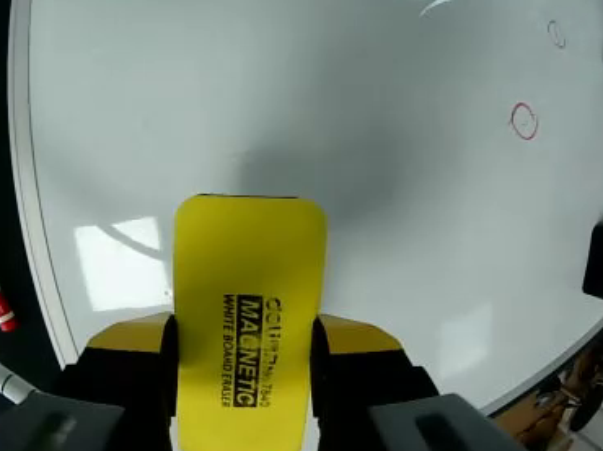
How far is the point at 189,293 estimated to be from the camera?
10.8cm

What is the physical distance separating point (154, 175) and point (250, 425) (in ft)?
0.44

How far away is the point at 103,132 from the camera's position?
162mm

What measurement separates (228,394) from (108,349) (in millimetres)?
49

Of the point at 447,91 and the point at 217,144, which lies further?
the point at 447,91

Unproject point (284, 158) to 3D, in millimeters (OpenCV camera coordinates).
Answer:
(-9, -37, 186)

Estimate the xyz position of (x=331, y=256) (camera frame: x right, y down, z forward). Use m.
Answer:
(0.018, 0.018, 0.201)

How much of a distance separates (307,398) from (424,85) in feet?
0.62

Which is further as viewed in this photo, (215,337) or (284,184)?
(284,184)

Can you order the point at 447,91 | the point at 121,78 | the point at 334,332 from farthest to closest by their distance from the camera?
the point at 447,91, the point at 121,78, the point at 334,332

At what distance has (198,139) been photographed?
174mm

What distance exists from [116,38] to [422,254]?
232 mm

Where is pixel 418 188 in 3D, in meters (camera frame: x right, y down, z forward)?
(0.074, -0.021, 0.207)

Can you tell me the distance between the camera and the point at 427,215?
8.34 inches

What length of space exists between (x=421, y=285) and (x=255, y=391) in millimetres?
143

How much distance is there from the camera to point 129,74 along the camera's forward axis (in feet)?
0.52

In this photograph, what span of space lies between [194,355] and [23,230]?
0.475 feet

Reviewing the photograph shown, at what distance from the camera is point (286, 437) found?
0.12 meters

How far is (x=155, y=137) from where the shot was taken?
169mm

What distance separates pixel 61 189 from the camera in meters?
0.16

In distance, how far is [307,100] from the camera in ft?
0.60

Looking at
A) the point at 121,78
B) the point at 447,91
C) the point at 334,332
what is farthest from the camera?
the point at 447,91
